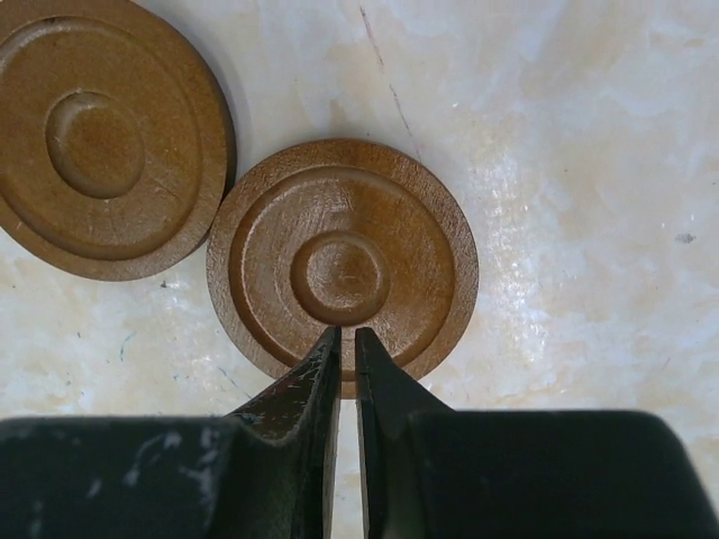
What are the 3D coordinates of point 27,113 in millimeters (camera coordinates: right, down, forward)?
(-128, -61, 168)

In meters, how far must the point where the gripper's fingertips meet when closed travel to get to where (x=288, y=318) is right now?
0.048

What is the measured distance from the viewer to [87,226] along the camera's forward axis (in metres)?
0.180

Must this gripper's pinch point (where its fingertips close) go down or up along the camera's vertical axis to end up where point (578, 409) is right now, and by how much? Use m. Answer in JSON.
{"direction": "down", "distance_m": 0.042}

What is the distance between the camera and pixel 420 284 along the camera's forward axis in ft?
0.588

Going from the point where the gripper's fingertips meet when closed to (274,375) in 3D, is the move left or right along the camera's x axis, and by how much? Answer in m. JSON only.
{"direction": "left", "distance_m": 0.034}

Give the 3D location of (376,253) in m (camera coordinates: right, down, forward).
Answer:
(0.007, -0.008, 0.178)

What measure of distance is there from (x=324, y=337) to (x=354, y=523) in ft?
0.493

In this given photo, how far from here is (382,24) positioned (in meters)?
0.158

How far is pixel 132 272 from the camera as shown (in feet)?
0.600

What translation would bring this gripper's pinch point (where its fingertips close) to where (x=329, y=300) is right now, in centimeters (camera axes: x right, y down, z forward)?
(-0.9, -0.9, 3.7)

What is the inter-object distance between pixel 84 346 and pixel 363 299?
0.136m

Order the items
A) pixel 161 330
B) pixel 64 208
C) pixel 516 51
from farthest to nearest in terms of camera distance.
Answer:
pixel 161 330 → pixel 64 208 → pixel 516 51

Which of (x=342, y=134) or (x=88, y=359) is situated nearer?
(x=342, y=134)

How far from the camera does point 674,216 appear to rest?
171 millimetres

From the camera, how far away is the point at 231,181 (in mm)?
175

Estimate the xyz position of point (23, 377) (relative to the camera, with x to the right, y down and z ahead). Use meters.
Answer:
(-0.166, 0.052, 0.215)

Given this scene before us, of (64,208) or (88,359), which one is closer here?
(64,208)

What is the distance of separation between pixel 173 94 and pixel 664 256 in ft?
0.660

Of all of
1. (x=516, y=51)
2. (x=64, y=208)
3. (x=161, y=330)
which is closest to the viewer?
(x=516, y=51)

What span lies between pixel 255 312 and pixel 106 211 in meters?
0.073

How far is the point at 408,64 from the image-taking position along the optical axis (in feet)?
0.529

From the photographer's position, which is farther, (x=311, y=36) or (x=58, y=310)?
(x=58, y=310)

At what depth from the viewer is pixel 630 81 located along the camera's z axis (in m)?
0.158

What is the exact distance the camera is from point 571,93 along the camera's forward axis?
16.0 centimetres

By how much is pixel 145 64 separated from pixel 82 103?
32mm

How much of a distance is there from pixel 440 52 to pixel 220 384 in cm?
17.1
